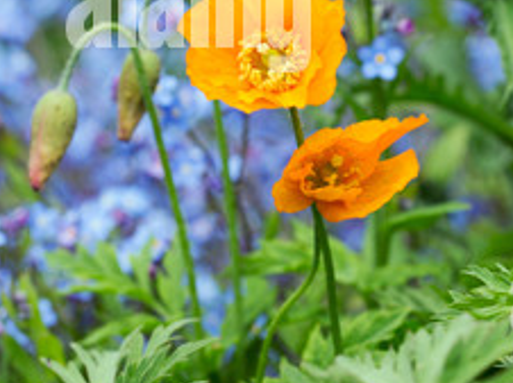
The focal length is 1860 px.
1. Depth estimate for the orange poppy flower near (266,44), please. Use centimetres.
Close to 56.0 cm.
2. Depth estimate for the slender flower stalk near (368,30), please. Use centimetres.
Close to 65.2 cm.
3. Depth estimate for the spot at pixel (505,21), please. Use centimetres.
Close to 69.0 cm.
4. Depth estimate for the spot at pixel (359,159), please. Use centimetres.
Close to 54.7 cm.
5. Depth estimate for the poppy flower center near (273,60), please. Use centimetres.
Close to 55.7 cm.
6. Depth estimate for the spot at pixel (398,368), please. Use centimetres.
Close to 51.4 cm.
